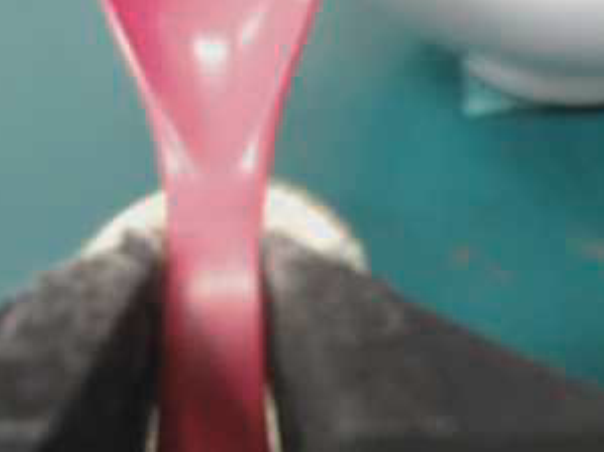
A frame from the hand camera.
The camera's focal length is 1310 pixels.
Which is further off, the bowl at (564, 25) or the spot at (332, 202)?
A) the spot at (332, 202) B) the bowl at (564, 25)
A) the spot at (332, 202)
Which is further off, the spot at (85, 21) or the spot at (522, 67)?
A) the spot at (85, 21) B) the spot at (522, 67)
A) the spot at (85, 21)
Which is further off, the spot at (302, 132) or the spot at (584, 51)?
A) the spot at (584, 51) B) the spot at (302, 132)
B) the spot at (302, 132)
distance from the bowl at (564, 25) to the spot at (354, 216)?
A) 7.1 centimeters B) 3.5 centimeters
A) 7.1 centimeters
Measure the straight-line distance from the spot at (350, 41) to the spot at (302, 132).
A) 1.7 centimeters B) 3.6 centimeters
B) 3.6 centimeters
